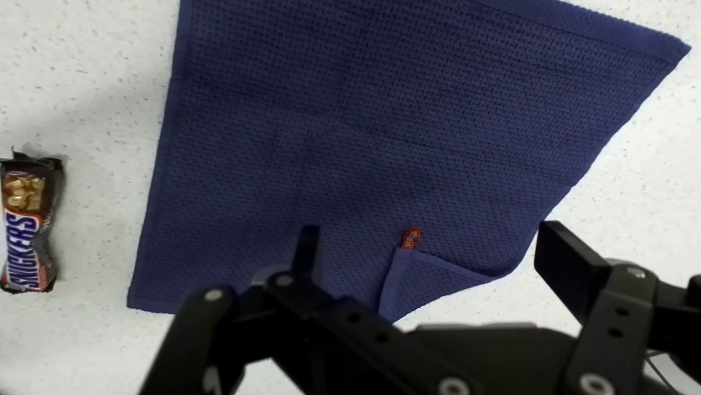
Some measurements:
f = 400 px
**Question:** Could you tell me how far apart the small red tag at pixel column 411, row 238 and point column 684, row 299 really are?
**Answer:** 238 mm

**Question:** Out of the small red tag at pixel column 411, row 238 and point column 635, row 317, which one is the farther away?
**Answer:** the small red tag at pixel column 411, row 238

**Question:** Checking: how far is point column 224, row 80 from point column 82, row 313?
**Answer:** 258 mm

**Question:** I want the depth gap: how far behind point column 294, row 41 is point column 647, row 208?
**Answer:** 116 mm

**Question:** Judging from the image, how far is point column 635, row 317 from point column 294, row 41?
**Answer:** 224 mm

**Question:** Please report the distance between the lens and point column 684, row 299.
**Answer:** 110 mm

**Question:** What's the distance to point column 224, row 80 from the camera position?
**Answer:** 257 mm

